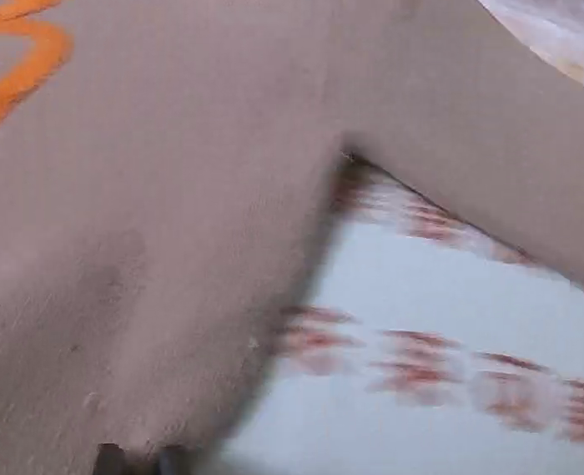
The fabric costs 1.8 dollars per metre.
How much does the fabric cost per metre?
The fabric costs 1.8 dollars per metre.

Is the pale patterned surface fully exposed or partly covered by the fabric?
Partly covered

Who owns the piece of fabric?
Can't tell from the photo

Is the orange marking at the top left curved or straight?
Curved

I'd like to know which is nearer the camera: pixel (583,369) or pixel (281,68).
pixel (583,369)

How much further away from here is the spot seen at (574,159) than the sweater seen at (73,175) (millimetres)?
70 millimeters

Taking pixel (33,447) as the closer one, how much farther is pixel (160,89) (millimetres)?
103 millimeters

